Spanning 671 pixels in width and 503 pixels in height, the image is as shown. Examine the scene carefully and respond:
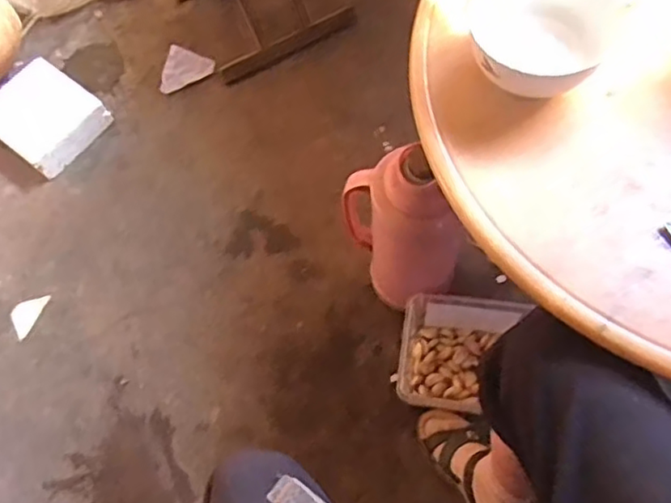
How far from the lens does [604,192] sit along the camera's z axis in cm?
51.2

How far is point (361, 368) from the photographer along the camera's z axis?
961 millimetres

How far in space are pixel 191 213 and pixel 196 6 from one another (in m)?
0.45

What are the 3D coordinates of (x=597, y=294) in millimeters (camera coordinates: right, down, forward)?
(201, 33, 485)

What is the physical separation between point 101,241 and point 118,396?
0.27 m

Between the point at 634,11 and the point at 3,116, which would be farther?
the point at 3,116

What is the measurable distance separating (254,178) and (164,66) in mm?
290

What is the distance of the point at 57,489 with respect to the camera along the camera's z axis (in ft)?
3.03

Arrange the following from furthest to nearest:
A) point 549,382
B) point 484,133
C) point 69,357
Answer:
1. point 69,357
2. point 484,133
3. point 549,382

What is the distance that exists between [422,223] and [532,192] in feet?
0.86

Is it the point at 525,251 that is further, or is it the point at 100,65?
the point at 100,65

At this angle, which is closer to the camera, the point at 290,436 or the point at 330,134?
the point at 290,436

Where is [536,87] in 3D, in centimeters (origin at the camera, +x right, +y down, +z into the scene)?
(16.5, -13.4, 52.8)

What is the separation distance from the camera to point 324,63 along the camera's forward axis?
116.0 centimetres

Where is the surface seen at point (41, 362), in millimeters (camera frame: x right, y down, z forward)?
(-470, 178, 1005)

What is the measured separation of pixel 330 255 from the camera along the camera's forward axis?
1.03 meters

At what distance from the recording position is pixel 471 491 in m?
0.81

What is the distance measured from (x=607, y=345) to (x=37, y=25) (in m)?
1.25

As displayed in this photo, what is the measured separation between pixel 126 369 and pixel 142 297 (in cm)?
11.9

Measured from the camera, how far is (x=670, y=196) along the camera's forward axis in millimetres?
504

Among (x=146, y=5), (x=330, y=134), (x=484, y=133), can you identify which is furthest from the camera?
(x=146, y=5)

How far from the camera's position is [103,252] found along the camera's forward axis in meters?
1.07

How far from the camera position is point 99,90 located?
1.19m
